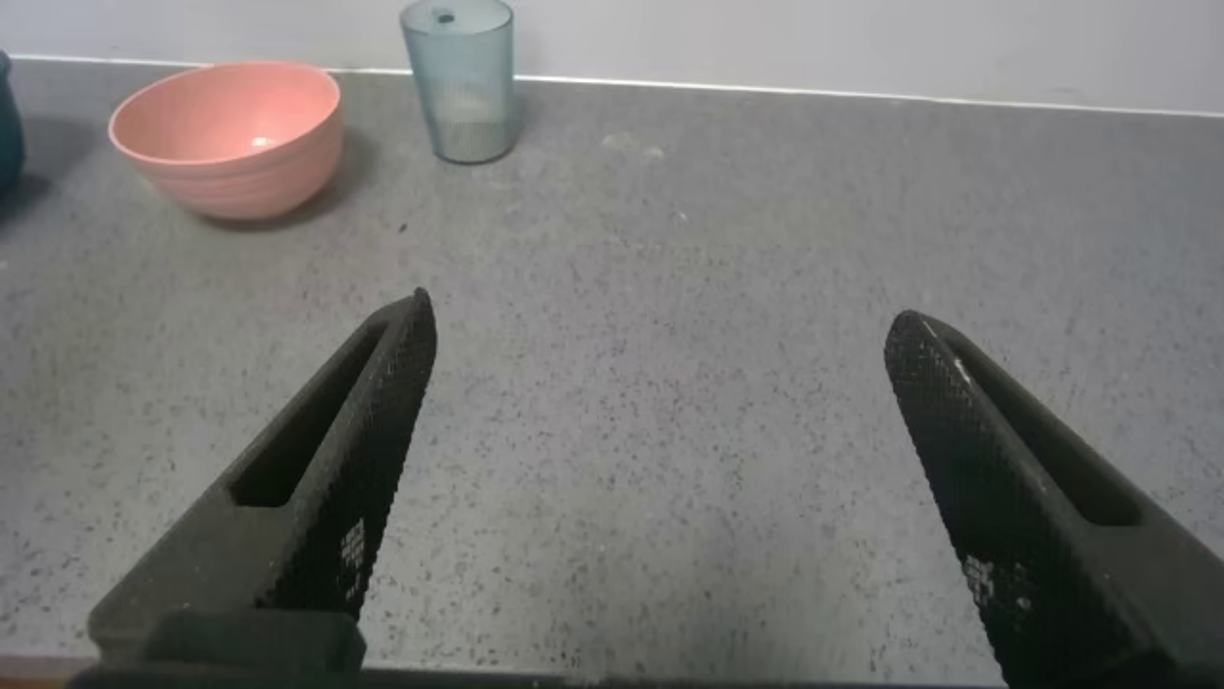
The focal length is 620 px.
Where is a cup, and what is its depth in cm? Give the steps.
Location: (459, 81)
Edge pixels: (415, 83), (512, 80)
Apparent size = sqrt((512 - 415)^2 + (83 - 80)^2) = 97 px
Physical size ≈ 7.5 cm
Distance = focal length * physical size / apparent size = 620 * 7.5 / 97 = 47.9 cm
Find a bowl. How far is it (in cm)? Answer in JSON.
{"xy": [226, 140], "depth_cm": 47.9}
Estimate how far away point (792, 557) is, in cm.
29.7
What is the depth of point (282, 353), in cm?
37.4
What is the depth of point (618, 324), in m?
0.401
